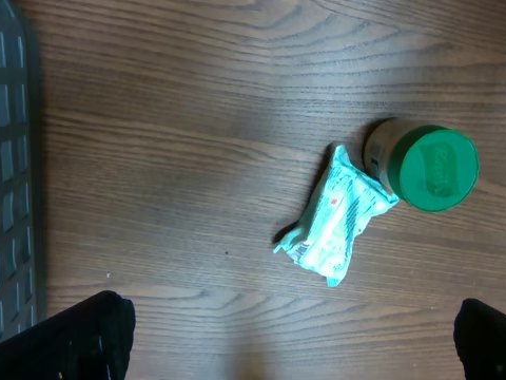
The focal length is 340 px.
left or right from the gripper to the grey basket @ (0, 305)	Left
left or right from the gripper to the green-lidded can @ (422, 158)	Right
the green-lidded can @ (422, 158) depth along approach from the fingertips	16.8 cm
